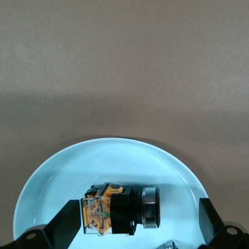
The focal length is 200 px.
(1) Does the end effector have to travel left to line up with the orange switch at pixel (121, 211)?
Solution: yes
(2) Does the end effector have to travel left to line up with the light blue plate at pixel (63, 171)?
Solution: yes
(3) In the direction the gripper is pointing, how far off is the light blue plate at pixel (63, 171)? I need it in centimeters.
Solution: 3.2 cm
